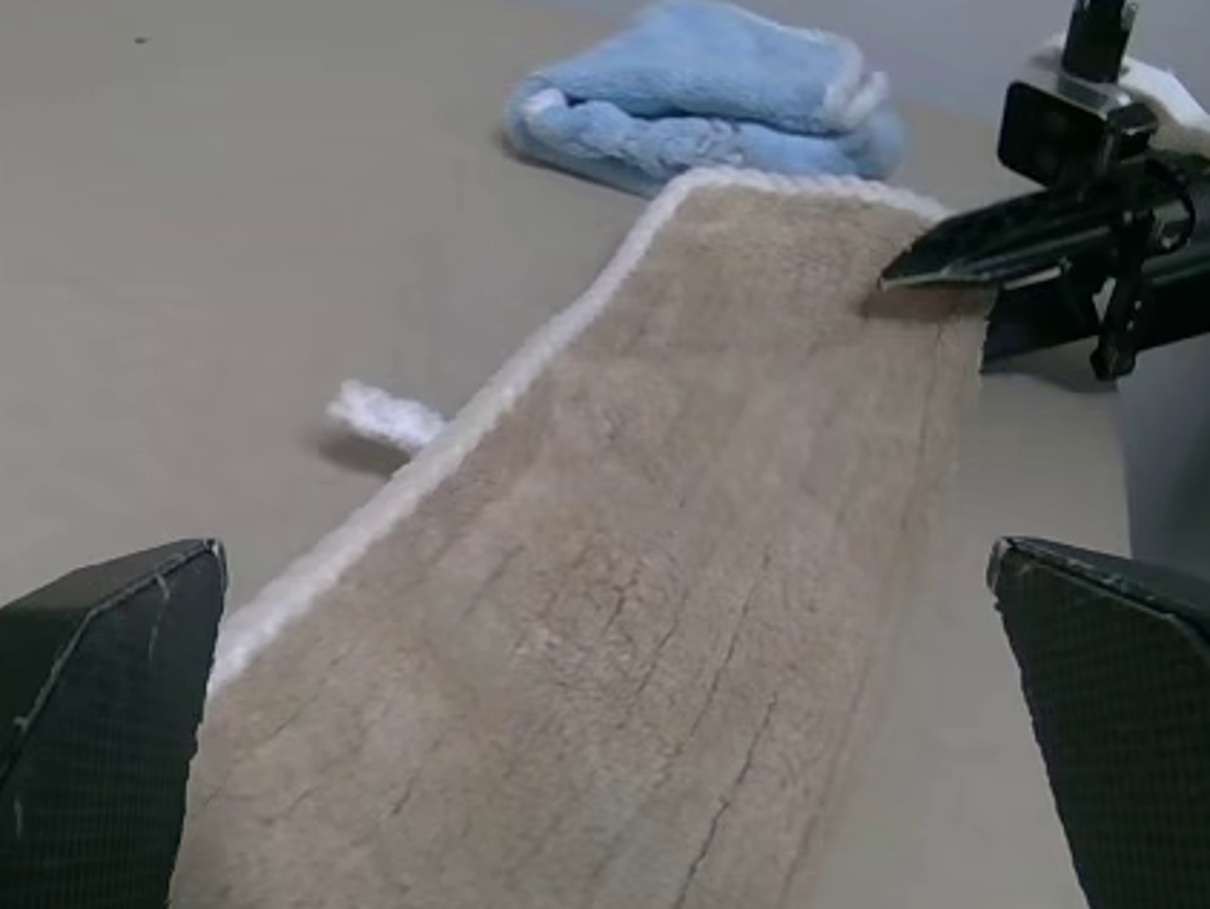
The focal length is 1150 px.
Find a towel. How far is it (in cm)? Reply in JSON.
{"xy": [709, 84], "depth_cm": 46.4}
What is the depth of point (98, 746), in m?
0.07
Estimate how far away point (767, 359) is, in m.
0.34
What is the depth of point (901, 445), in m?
0.31
